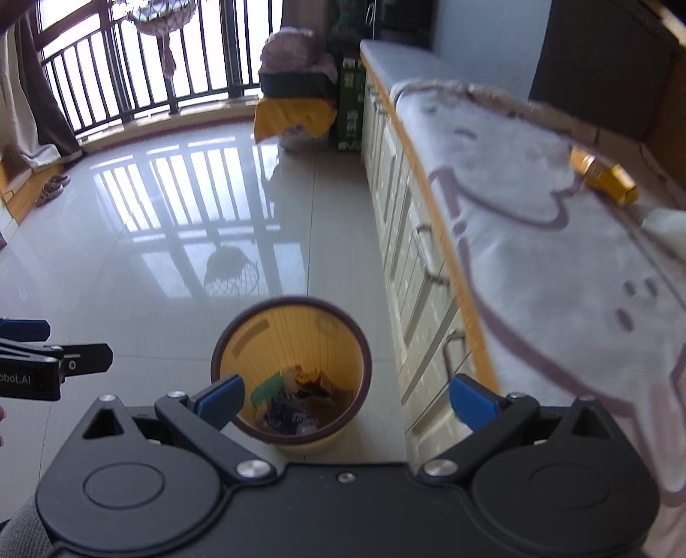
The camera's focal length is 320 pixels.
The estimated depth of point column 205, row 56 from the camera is 1337 millimeters.
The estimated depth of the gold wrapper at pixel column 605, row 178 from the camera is 261 millimeters.
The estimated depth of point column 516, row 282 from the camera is 190 millimeters.
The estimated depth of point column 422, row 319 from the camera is 463 millimeters.
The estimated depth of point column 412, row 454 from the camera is 519 millimeters.
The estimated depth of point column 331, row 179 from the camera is 1215 millimeters.
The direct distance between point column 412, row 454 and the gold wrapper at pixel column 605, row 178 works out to 524 millimeters.
